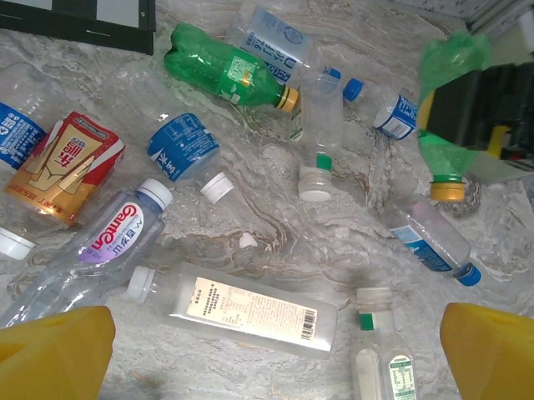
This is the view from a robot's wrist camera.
If the robot pushed the loose white cap seen at (219, 187) sideways toward the yellow cap seen at (448, 192), would it push to the left or right, as seen by the camera?
Answer:
right
If a curtain were drawn across the photo starting from the right edge, would the yellow cap seen at (448, 192) be hidden before the centre is?
Answer:
yes
Which side of centre, left or right, is the only one the blue cap seen at (470, 275) is absent from?
Answer:
left
In a left-right flipped copy of this picture, which side would the crushed blue-labelled bottle seen at (182, 146) be on relative to the blue cap seen at (470, 275), right or left?
Answer:
right
Held at the same distance in front of a wrist camera, which would block less of the view, the red-and-gold carton seen at (62, 167) or the loose white cap seen at (219, 187)?
Answer:
the loose white cap
Would the loose white cap seen at (219, 187) have a smaller row number than the blue cap seen at (470, 275) in an image array where row 0 is the top?
Answer:
yes
